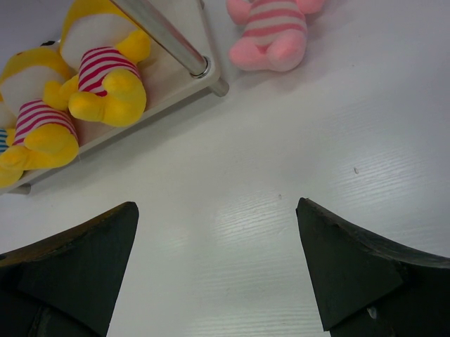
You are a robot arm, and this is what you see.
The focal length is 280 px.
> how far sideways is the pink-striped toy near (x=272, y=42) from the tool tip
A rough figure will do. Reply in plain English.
From here, 0.06 metres right.
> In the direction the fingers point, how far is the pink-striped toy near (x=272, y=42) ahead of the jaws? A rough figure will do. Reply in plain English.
About 0.23 metres.
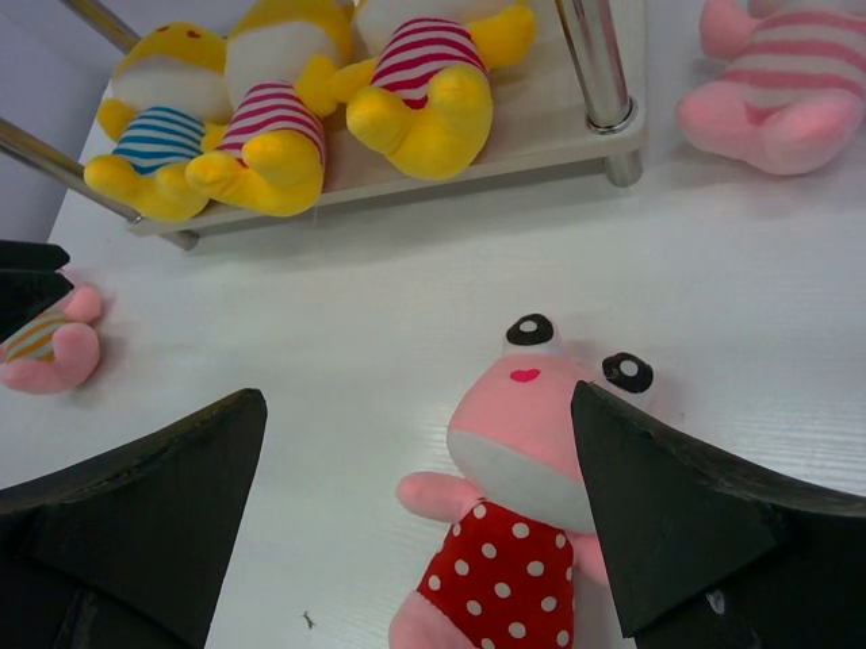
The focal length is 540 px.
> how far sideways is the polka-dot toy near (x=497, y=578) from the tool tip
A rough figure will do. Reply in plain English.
From here, 0.04 metres right.
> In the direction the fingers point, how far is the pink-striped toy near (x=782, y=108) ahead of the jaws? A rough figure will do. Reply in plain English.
About 0.19 metres.
